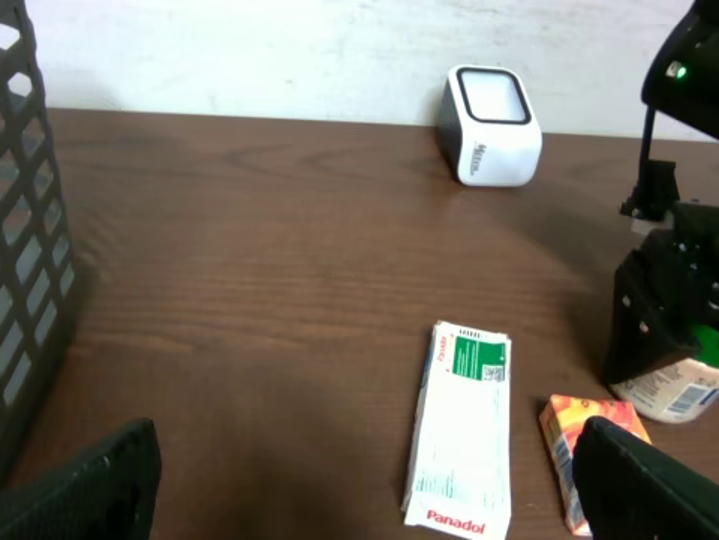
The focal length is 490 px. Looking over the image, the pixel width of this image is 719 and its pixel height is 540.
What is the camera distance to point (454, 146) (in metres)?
0.512

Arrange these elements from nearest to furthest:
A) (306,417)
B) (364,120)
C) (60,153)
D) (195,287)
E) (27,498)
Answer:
(27,498) < (306,417) < (195,287) < (60,153) < (364,120)

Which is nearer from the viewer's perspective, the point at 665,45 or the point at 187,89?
the point at 665,45

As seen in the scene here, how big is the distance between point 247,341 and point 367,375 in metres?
0.085

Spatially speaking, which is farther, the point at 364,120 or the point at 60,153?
the point at 364,120

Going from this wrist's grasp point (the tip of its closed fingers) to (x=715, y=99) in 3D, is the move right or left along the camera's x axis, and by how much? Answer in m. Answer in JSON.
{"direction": "right", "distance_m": 0.170}

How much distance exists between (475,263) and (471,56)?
0.927ft

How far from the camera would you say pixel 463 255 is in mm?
430

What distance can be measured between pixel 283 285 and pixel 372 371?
0.329 ft

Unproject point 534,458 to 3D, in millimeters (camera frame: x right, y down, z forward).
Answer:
(106, 114, 291)

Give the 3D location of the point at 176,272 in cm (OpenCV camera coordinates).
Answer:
(-14.0, 0.2, 37.4)

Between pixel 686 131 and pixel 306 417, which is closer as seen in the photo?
pixel 306 417

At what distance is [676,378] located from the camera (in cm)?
28.1

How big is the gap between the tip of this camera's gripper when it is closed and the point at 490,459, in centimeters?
19.6

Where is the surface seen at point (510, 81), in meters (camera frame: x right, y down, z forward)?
(0.164, -0.205, 0.526)

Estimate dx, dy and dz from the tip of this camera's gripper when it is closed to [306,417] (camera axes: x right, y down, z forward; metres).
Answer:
(-0.033, 0.055, 0.200)

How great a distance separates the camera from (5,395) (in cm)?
23.0

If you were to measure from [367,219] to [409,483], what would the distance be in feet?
0.834

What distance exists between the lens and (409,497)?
24.9cm

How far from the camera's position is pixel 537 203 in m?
0.509

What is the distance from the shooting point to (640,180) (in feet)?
1.058

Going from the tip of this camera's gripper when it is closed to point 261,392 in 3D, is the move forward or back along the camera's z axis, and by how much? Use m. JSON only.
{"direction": "forward", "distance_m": 0.210}

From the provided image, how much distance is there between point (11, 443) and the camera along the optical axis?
0.802 ft

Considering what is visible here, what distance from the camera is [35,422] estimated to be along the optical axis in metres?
0.273

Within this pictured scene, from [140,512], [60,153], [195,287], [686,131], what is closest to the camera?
[140,512]

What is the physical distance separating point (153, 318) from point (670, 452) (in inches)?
13.90

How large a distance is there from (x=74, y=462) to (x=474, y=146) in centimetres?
46.3
